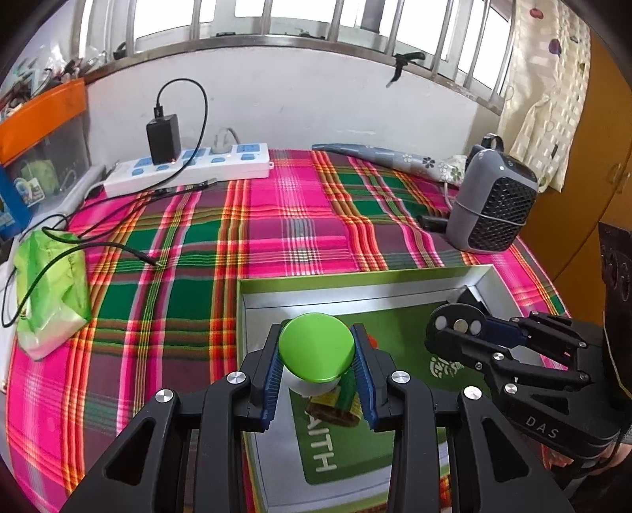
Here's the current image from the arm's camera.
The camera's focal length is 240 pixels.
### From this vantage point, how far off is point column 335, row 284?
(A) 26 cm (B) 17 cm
(B)

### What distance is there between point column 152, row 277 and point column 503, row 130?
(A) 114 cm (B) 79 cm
(B)

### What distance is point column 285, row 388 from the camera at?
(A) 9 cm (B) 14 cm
(B)

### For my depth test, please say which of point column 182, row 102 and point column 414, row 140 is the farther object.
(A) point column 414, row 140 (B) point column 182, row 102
(A)

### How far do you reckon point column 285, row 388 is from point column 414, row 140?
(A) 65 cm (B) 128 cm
(A)

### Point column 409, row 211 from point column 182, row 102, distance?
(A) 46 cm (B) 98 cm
(A)

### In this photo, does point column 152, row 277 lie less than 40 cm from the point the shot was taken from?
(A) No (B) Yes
(B)

